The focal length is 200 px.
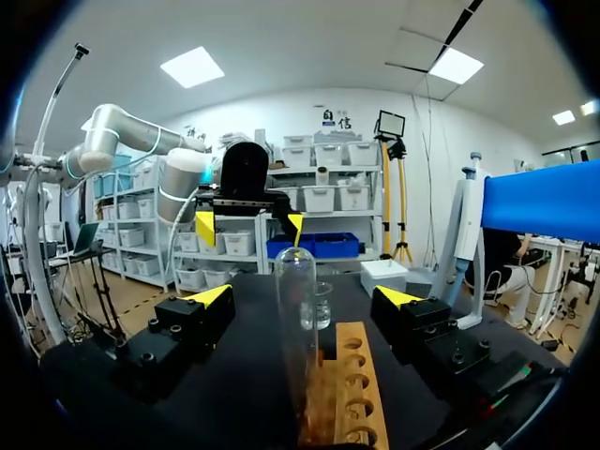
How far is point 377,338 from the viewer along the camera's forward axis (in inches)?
11.20

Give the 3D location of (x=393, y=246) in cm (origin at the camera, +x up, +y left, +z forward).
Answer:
(-32.6, -107.7, 220.1)

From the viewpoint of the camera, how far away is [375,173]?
2042 mm

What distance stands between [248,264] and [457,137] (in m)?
3.434

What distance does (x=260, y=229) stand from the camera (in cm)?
183.9

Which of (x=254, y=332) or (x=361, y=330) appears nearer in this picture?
(x=361, y=330)

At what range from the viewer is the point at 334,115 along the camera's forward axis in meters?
2.249

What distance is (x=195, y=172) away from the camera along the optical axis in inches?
13.85

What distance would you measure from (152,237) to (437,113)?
4.805m

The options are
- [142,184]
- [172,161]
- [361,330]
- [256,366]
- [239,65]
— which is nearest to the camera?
[361,330]

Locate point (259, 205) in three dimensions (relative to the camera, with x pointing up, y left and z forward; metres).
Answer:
(0.019, 0.064, 0.280)

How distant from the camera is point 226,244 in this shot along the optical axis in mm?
1879

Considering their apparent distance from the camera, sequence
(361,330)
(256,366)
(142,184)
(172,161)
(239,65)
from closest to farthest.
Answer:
(361,330) < (256,366) < (172,161) < (239,65) < (142,184)

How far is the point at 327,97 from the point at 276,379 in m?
2.759

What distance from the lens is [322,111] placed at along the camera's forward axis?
2257mm

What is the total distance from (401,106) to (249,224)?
257.9 cm

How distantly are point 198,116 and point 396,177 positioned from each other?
9.556 feet

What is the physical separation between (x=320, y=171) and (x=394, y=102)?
1.715 m

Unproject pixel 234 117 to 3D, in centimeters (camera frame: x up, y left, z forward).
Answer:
(139.1, 94.8, 234.8)

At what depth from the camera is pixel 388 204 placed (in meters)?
1.629

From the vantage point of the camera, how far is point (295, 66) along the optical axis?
175.9cm

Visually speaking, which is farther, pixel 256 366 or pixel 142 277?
pixel 142 277

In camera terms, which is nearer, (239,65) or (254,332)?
(254,332)
